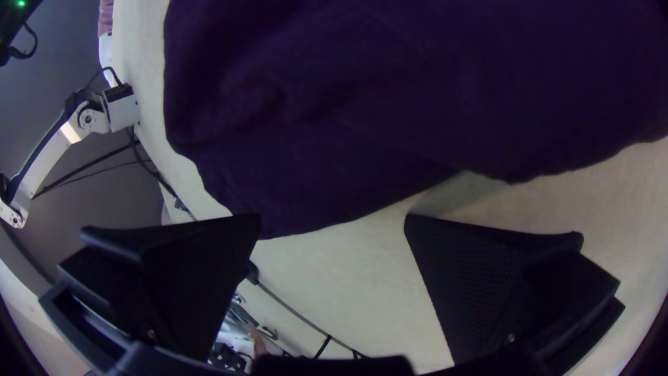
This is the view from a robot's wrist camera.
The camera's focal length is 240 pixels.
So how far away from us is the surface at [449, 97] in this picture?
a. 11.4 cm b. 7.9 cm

b.

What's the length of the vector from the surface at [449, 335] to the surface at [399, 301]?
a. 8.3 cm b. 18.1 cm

a.

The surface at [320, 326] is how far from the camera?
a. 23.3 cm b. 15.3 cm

a.

